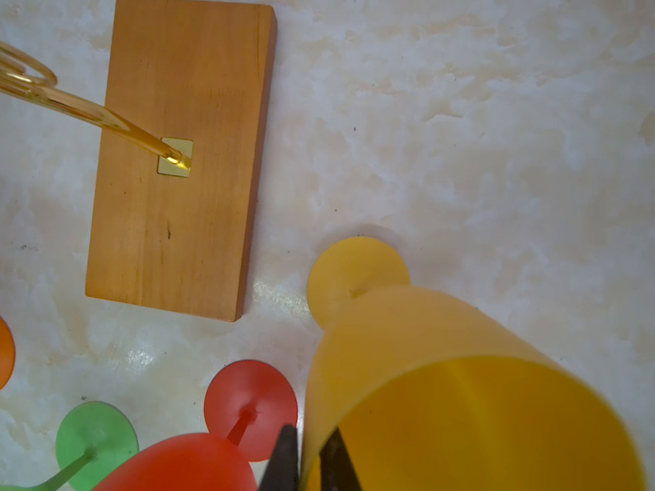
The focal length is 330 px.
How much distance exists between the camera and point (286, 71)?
9.94 inches

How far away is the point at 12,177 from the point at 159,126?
0.150 meters

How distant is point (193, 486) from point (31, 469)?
0.864 ft

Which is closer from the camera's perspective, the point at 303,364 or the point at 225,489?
the point at 225,489

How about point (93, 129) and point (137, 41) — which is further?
point (93, 129)

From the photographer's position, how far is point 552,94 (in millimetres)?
244

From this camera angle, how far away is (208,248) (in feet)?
0.762

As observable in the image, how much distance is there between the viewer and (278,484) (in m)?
0.069

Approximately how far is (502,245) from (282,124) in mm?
181

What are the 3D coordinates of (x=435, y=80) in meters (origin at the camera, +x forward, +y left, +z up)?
(0.247, -0.077, 0.112)

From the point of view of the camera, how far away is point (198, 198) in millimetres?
233

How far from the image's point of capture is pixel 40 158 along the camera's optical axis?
26.1 centimetres

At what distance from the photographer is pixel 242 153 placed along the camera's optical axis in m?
0.232

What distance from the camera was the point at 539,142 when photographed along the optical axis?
244mm

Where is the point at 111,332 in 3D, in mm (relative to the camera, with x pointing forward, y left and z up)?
(256, 178, -68)

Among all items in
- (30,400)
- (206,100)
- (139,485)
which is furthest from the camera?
(30,400)

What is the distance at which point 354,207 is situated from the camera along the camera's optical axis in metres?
0.249

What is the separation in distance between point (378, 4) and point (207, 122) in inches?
5.89

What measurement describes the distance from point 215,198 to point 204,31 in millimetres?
112

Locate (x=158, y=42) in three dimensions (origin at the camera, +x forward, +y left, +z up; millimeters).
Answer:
(236, 125, 139)

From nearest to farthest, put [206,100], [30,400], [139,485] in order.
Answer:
[139,485] → [206,100] → [30,400]

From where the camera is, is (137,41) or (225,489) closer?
(225,489)

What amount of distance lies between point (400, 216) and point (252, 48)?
0.505ft
